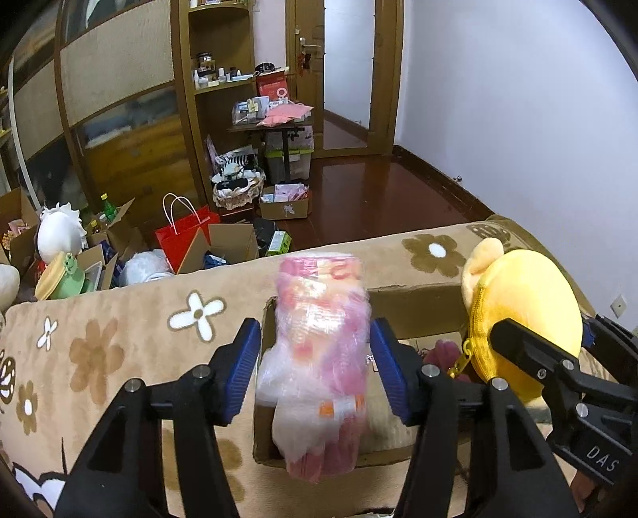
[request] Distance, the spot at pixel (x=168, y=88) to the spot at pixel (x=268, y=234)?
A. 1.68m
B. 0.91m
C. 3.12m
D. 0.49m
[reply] B
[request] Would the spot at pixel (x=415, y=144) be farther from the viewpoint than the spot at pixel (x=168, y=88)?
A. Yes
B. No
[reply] A
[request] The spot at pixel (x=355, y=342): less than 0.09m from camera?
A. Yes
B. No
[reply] B
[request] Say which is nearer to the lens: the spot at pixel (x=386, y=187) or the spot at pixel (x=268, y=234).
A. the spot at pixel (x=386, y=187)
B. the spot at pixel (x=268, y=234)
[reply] B
